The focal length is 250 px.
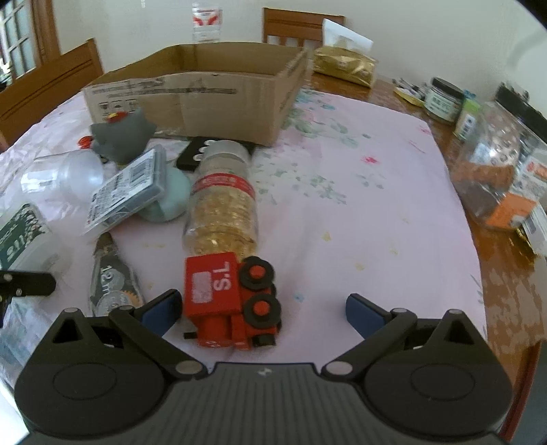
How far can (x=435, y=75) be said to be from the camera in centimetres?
90.3

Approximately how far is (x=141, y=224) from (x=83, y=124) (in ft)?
0.948

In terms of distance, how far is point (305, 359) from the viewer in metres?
0.130

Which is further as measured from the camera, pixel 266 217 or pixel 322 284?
pixel 266 217

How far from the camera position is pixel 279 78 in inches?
8.07

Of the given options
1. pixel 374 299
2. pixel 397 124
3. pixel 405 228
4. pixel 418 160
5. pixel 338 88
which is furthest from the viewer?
pixel 338 88

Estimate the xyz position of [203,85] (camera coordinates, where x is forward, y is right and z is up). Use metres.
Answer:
(0.207, -0.058, 0.141)

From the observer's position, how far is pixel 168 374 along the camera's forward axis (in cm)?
5.4

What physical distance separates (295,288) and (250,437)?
126 millimetres

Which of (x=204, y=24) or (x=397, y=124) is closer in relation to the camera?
(x=397, y=124)

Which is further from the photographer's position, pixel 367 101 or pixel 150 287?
pixel 367 101

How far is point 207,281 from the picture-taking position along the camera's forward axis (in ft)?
0.408

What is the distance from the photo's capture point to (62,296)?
0.143m

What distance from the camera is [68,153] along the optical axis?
0.174 metres

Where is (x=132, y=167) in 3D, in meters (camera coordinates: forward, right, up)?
(0.182, -0.107, 0.055)

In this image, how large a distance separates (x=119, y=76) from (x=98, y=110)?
0.079m

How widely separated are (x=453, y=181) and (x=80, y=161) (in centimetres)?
39.5

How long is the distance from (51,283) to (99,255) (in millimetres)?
47

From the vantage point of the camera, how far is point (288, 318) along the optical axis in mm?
146

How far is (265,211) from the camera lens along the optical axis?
0.652 feet

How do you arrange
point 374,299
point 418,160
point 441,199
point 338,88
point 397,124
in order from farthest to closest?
point 338,88 → point 397,124 → point 418,160 → point 441,199 → point 374,299

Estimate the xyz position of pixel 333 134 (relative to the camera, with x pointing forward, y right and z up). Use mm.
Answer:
(280, 82, 119)

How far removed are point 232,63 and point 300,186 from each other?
1.101ft
